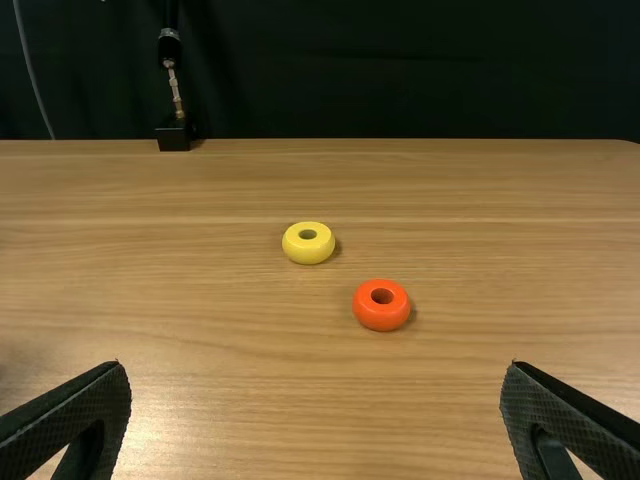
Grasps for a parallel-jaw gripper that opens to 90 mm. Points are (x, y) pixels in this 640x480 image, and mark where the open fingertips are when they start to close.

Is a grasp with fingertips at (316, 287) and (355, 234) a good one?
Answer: No

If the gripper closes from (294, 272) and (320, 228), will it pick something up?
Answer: Yes

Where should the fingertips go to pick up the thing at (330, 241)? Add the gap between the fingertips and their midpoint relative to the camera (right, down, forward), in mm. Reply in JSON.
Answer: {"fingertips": [[271, 250], [344, 248]], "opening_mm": 69, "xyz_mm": [-5, 7, 367]}

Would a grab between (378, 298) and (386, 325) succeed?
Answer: No

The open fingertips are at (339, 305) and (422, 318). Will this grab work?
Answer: Yes

